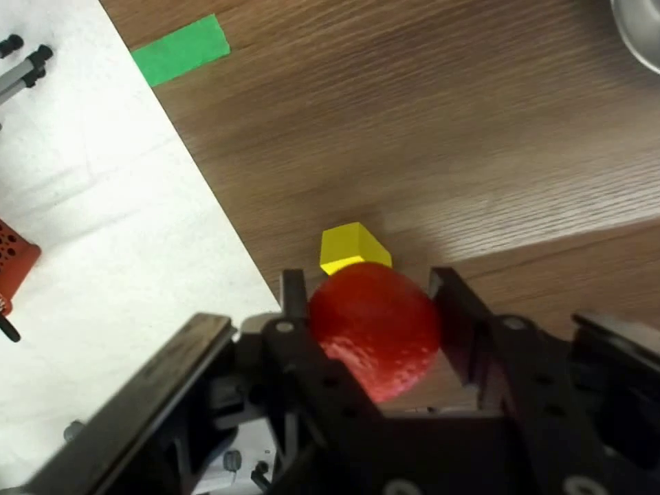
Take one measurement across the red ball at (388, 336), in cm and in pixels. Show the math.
Actual span ≈ 4.2 cm
Opposite edges: (328, 278), (426, 372)
Span in the image = √((426 - 328)² + (372 - 278)²) = 136 px
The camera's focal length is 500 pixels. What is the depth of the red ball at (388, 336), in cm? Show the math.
Depth = focal length · actual span / span in the image = 500 · 4.2 / 136 = 15.4 cm
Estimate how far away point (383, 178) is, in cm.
33.8
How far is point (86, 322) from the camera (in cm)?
148.8
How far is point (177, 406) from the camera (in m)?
0.096
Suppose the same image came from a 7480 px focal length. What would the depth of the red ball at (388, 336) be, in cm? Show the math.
Depth = focal length · actual span / span in the image = 7480 · 4.2 / 136 = 231.0 cm
